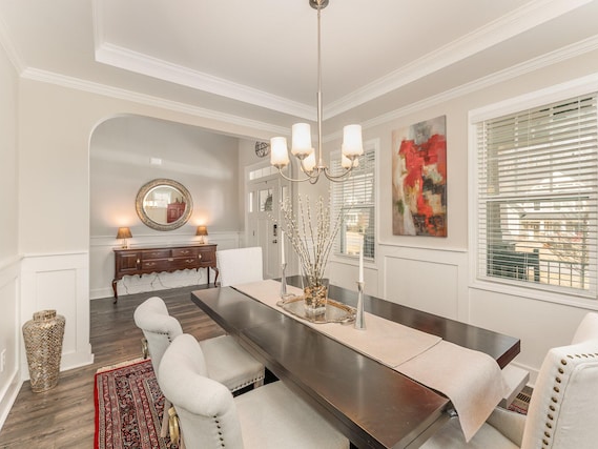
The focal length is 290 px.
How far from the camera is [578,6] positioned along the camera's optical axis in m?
1.67

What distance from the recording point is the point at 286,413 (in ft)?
4.05

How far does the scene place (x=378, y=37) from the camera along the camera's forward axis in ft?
7.28

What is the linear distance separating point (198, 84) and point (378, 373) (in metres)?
2.84

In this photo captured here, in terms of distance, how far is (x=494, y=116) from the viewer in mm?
2450

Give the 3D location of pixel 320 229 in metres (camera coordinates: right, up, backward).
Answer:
(0.13, -0.03, -1.77)

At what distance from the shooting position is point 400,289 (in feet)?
10.5

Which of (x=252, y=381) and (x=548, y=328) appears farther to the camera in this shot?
(x=548, y=328)

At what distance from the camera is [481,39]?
2106mm

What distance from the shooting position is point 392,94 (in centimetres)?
284

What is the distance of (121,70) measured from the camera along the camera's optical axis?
2432 mm

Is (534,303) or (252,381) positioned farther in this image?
(534,303)

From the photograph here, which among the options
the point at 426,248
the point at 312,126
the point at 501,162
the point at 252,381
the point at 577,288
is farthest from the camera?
the point at 312,126

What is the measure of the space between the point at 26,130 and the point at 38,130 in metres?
0.07

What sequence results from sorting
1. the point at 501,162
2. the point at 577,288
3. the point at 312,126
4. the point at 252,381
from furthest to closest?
the point at 312,126 > the point at 501,162 > the point at 577,288 > the point at 252,381

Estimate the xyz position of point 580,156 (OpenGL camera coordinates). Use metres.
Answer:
(2.00, 0.48, -2.04)

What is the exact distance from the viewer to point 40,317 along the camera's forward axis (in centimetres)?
232

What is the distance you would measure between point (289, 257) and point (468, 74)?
321cm

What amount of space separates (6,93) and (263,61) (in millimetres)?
1902

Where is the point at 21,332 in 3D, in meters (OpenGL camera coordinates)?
(-2.23, -0.87, -2.34)

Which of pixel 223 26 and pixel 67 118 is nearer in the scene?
pixel 223 26

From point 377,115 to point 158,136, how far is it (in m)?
3.99

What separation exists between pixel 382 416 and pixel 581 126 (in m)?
2.44
